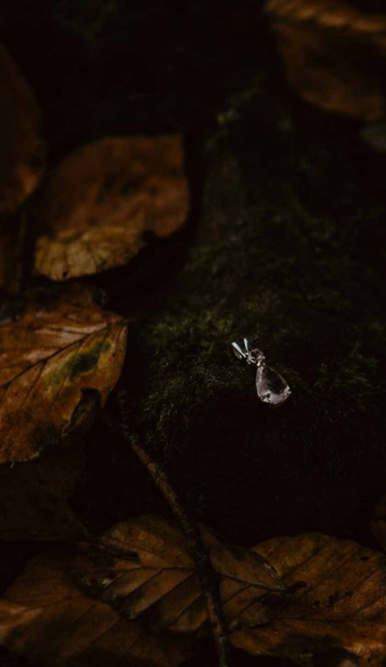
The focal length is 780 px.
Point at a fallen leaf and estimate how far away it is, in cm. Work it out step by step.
Pixel: (172, 575)
Edges: (76, 561), (286, 591)
Apparent span = sqrt((286 - 76)^2 + (591 - 561)^2) = 212 px
True span ≈ 5.9 cm
Depth = focal length * true span / apparent span = 780 * 5.9 / 212 = 21.7 cm
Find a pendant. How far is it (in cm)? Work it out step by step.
Pixel: (264, 375)
Edges: (236, 343), (283, 402)
Apparent span = sqrt((283 - 236)^2 + (402 - 343)^2) = 75 px
True span ≈ 2.2 cm
Depth = focal length * true span / apparent span = 780 * 2.2 / 75 = 22.9 cm
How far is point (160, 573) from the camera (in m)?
0.215
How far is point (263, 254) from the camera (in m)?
0.288
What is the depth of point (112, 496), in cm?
24.6
